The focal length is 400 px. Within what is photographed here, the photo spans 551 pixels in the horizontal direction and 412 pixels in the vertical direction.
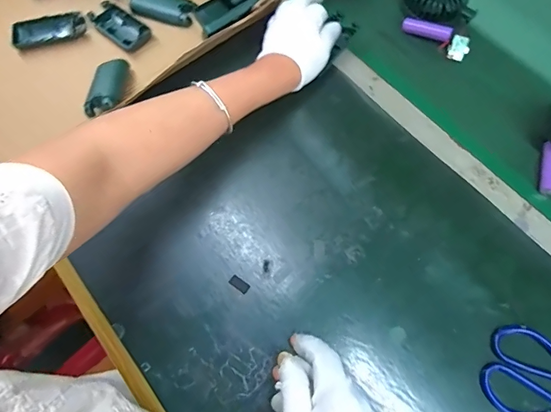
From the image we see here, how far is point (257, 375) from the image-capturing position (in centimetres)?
39.5

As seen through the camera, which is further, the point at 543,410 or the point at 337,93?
the point at 337,93

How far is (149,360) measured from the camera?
40.7cm

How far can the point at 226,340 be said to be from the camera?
409mm

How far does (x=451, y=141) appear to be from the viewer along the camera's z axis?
46.5 centimetres

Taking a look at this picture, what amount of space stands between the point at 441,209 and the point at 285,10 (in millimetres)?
311

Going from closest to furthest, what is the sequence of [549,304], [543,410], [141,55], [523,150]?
[543,410]
[549,304]
[523,150]
[141,55]

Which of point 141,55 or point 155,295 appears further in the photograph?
point 141,55

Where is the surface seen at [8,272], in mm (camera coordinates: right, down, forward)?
(-169, 42, 270)

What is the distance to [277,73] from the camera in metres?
0.45

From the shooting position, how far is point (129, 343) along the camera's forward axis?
41.5cm

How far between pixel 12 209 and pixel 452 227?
38.7cm

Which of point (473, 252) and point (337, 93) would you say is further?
point (337, 93)

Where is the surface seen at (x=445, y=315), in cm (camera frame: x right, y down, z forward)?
(17.0, 10.9, 39.1)

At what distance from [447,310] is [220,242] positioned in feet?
0.81

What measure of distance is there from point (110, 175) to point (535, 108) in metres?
0.49

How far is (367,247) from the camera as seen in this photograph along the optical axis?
0.42m

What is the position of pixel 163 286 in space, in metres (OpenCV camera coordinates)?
(-0.116, 0.084, 0.430)

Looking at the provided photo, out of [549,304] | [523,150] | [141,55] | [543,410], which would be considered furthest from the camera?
[141,55]

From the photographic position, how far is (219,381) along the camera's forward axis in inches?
15.60

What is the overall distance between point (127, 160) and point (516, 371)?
407mm

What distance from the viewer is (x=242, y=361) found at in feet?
1.32

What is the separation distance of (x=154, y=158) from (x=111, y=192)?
50mm
